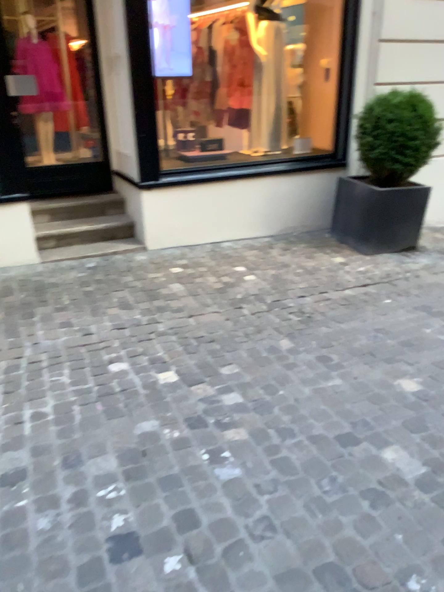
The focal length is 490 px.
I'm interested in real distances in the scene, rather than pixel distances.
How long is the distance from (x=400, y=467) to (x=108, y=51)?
13.7 ft

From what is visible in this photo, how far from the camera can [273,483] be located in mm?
1721

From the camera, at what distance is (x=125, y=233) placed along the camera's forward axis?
15.0 ft

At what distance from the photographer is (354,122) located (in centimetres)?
443

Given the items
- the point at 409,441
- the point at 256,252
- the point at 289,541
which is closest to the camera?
the point at 289,541

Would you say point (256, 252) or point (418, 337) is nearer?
point (418, 337)

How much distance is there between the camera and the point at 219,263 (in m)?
4.18

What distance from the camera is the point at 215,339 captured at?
2893 mm

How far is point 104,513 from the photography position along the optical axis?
159 centimetres

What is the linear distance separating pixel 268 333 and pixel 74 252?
2117 mm

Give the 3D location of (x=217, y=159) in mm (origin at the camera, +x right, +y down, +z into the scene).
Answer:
(-36, -1276, 4793)

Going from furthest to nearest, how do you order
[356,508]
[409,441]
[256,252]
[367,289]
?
1. [256,252]
2. [367,289]
3. [409,441]
4. [356,508]

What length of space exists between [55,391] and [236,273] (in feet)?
6.51

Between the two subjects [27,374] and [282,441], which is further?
[27,374]

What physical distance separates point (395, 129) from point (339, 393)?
9.20ft

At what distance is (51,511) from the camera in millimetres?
1610

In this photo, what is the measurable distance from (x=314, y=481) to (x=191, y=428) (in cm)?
55

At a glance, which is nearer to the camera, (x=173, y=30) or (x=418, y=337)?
(x=418, y=337)

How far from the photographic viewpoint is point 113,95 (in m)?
4.51

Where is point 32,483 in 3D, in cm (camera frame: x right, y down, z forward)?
(-67, 69, 173)

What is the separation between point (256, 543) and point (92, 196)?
3938 millimetres

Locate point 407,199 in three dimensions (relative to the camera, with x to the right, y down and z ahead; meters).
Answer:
(1.67, -0.81, 4.37)

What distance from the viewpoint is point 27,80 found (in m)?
3.79
